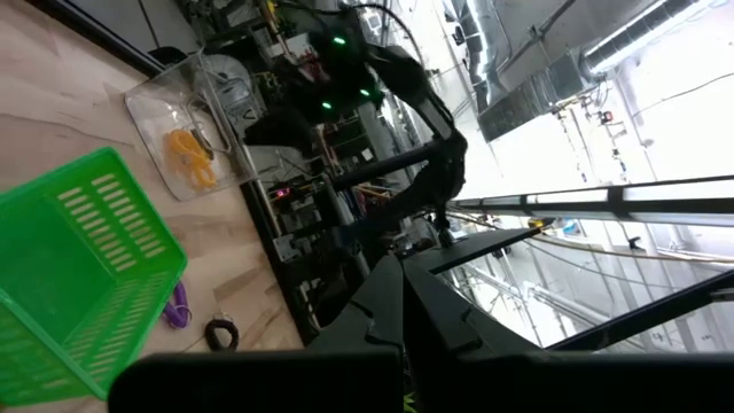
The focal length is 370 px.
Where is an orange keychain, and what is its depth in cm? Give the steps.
Location: (189, 161)
Endpoints: (168, 133), (210, 187)
Apparent size = sqrt((210 - 168)^2 + (187 - 133)^2) = 68 px
Physical size: about 9.4 cm
Distance = focal length * physical size / apparent size = 370 * 9.4 / 68 = 51.1 cm
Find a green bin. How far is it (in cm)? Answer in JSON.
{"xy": [93, 257], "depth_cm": 31.1}
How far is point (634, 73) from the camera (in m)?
2.431
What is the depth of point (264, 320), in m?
0.647
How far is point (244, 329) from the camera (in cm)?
55.5
